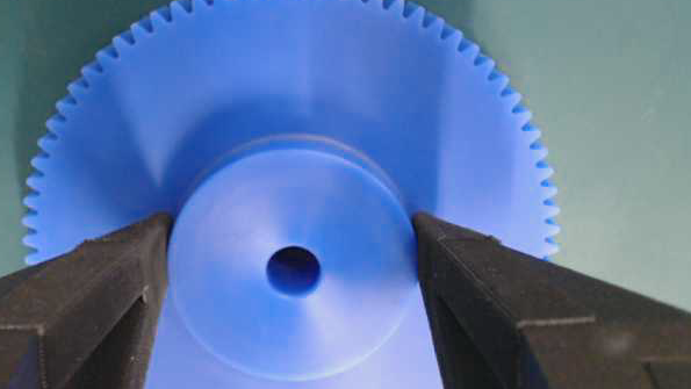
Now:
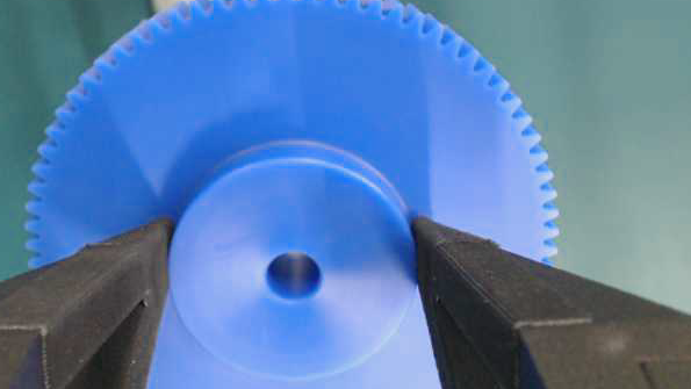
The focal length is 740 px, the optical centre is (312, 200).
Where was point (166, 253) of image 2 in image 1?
moved
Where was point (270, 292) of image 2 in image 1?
moved
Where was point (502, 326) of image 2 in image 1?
on the gripper
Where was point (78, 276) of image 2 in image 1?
on the gripper
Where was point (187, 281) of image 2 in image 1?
moved
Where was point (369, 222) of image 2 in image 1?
moved
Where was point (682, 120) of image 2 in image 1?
out of view
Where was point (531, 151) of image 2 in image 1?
moved
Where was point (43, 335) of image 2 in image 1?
on the gripper
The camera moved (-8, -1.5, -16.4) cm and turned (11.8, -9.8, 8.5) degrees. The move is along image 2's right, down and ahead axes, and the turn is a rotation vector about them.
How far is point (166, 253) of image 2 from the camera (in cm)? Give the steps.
Match in image 1: it moved, so can't triangulate
Estimated depth ≈ 16.2 cm
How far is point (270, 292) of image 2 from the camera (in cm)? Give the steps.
Match in image 1: it moved, so can't triangulate
Estimated depth ≈ 16.2 cm
